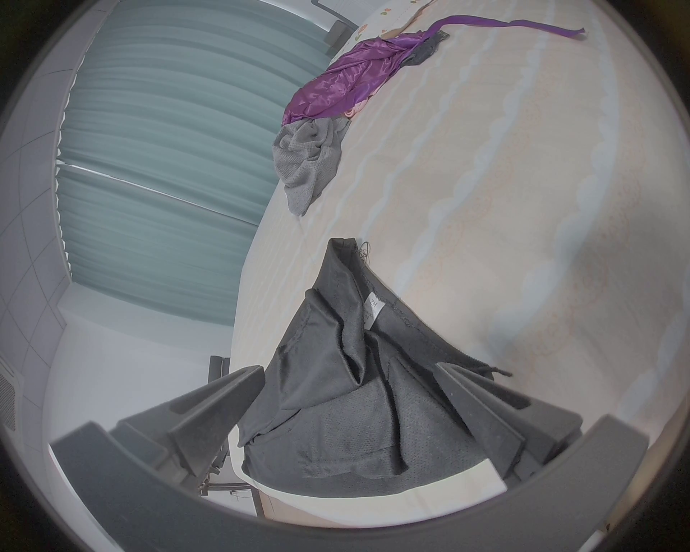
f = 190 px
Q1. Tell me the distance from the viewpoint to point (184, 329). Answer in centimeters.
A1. 190.3

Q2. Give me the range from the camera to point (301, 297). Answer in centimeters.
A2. 27.8

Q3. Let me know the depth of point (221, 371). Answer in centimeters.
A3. 188.0

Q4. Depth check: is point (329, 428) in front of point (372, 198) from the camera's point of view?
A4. yes

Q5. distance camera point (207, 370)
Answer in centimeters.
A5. 179.5

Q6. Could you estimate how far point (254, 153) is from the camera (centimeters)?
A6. 119.9

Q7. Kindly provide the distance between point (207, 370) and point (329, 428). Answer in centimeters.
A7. 255.7

